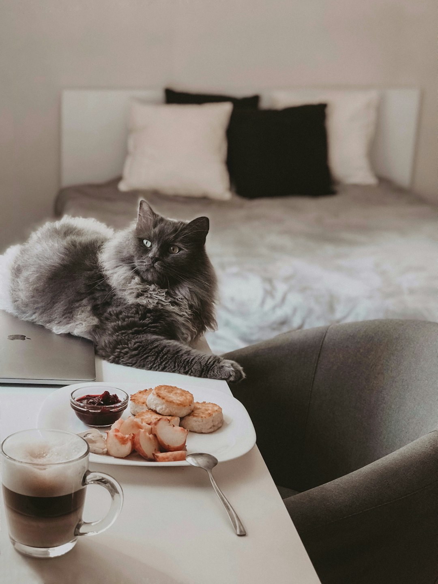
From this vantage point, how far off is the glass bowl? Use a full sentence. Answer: In camera coordinates, the glass bowl has a depth of 45.9 inches.
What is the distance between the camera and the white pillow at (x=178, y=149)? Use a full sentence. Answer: The scene depth at the white pillow at (x=178, y=149) is 136.7 inches.
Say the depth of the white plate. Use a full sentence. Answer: The camera sees the white plate at a depth of 45.7 inches.
